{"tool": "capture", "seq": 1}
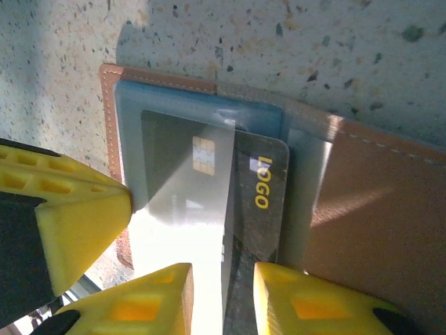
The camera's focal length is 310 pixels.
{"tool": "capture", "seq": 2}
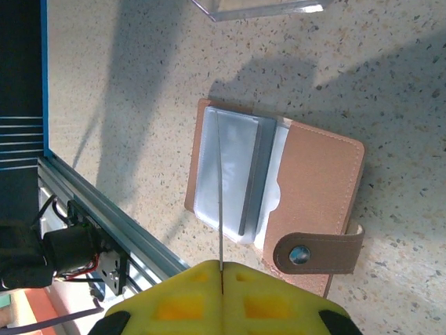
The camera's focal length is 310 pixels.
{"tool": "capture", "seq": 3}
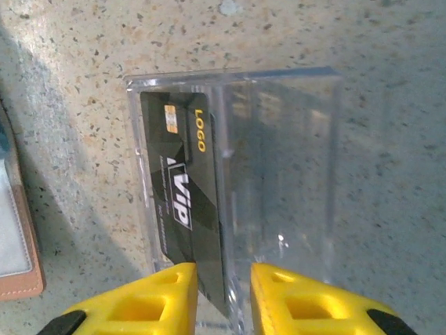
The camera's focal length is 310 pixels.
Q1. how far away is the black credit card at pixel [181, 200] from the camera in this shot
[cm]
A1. 13.3 centimeters

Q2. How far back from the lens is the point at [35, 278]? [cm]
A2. 15.8 centimeters

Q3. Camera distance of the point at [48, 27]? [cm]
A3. 14.0 centimeters

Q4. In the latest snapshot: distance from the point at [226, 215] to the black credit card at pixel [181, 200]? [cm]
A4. 2.6 centimeters

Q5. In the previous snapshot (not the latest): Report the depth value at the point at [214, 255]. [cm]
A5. 28.0 centimeters

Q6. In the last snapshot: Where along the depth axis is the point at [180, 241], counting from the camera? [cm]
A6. 14.5 centimeters

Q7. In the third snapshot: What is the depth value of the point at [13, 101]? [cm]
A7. 15.1 centimeters

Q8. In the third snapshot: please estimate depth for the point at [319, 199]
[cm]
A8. 16.6 centimeters

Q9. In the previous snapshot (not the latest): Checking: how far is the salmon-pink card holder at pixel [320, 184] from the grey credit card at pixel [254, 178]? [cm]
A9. 5.8 centimeters

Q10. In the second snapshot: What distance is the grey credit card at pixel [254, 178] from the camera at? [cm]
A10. 21.9 centimeters

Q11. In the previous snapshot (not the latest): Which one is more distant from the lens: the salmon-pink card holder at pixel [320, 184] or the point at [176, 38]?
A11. the point at [176, 38]

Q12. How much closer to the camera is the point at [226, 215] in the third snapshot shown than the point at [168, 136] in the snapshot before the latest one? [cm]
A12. 19.8 centimeters

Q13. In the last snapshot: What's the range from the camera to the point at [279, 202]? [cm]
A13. 16.7 centimeters

